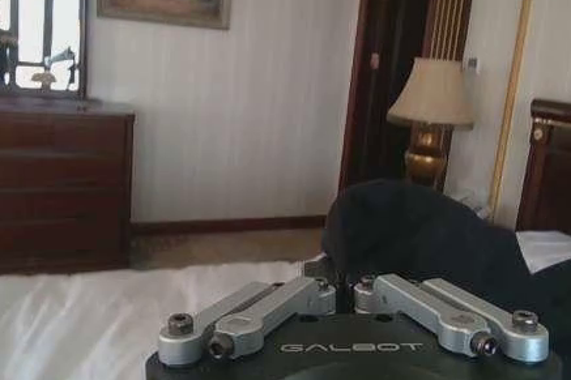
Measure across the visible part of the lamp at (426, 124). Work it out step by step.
Physical size ~ 57.7 cm
Opposite edges: (405, 166), (458, 61)
Size in the image = sqrt((458 - 405)**2 + (166 - 61)**2) = 118 px
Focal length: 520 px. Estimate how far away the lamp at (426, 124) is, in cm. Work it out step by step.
Distance from the camera = focal length * physical size / size in the image = 520 * 57.7 / 118 = 254.3 cm
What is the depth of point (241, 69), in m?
3.462
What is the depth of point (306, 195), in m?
3.855
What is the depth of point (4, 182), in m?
2.569
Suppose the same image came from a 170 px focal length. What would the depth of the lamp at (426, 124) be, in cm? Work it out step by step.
Distance from the camera = focal length * physical size / size in the image = 170 * 57.7 / 118 = 83.1 cm
